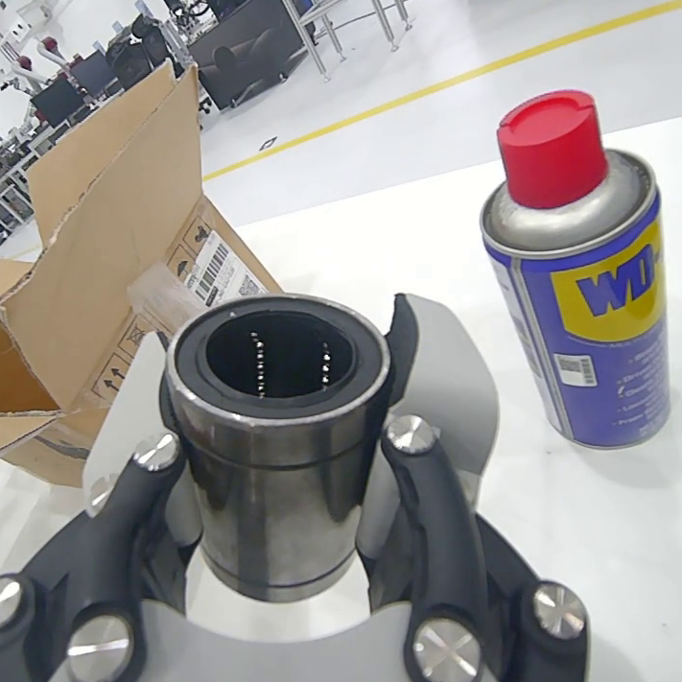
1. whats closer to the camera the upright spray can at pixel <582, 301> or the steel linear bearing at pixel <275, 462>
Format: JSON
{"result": "steel linear bearing"}
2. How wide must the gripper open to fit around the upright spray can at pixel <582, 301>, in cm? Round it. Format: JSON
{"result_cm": 6}
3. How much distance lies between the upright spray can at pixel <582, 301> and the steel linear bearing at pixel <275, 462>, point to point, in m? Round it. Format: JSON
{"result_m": 0.15}
